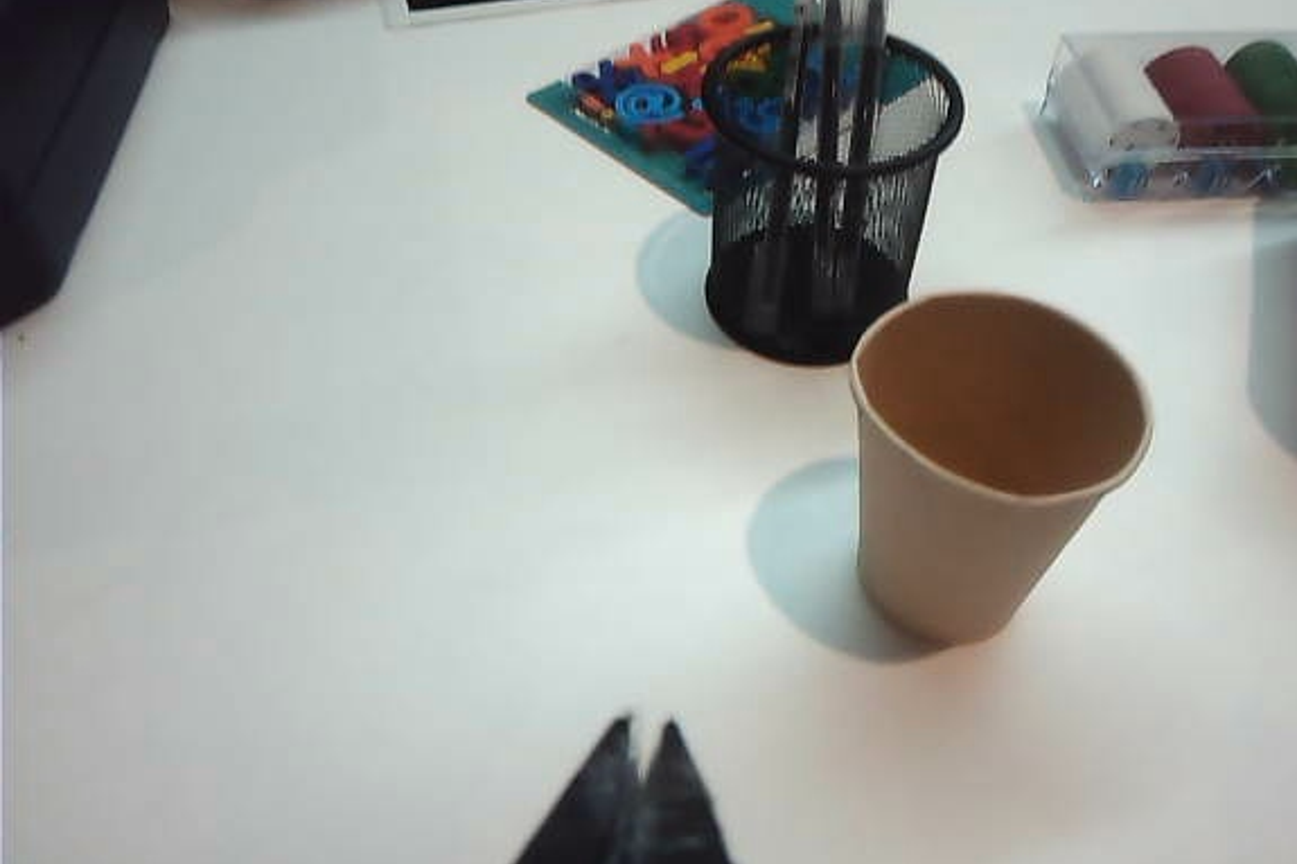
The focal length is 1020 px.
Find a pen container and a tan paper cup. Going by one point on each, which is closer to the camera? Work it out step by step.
Pen container: at (840, 145), depth ≈ 37.9 cm
Tan paper cup: at (1000, 416), depth ≈ 31.4 cm
Depths: 31.4 < 37.9
Closer to the camera: tan paper cup
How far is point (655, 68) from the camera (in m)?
0.51
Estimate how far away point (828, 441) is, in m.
0.37
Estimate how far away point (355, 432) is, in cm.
36.5
